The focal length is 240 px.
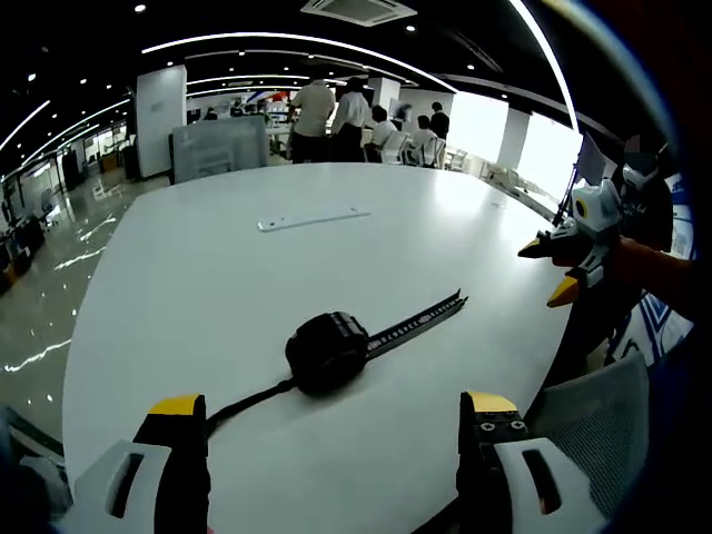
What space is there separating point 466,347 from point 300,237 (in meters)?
0.375

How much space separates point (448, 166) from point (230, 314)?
5.521 meters

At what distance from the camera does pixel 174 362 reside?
23.5cm

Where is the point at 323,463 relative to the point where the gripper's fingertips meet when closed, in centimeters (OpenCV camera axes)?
(-2.3, 12.1, 6.8)

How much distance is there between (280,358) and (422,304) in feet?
0.779

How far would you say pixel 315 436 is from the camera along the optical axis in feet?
0.674

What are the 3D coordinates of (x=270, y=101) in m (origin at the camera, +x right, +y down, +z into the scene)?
(-1.892, -4.727, 4.676)

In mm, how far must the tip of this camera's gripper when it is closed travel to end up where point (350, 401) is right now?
147

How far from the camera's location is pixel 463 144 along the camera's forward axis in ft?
14.793

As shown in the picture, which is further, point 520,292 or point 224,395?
point 520,292

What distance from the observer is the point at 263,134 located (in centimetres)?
93.1

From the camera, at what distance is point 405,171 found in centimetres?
114.3

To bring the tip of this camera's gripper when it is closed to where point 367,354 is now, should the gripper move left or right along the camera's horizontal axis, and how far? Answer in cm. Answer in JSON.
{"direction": "right", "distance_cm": 2.7}

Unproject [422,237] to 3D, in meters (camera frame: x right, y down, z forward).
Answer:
(0.196, -0.110, 0.558)

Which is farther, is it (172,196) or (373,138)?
(373,138)

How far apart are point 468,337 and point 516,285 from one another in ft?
0.898

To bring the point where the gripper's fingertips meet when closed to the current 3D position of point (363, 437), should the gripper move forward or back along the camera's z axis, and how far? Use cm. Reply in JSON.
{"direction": "forward", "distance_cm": 9.4}

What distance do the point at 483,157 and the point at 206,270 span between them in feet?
19.627

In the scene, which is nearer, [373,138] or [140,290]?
[140,290]

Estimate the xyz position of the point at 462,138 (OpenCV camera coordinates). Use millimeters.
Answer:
(2911, -3502, 4462)

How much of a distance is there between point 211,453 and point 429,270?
1.522 ft

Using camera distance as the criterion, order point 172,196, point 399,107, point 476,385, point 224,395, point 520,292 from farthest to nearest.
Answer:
1. point 399,107
2. point 172,196
3. point 520,292
4. point 476,385
5. point 224,395

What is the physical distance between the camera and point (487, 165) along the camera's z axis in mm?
4163

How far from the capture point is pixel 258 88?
432.2cm

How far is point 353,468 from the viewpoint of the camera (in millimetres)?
182

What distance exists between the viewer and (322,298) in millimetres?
358

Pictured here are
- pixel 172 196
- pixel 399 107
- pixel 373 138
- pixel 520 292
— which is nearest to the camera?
pixel 520 292
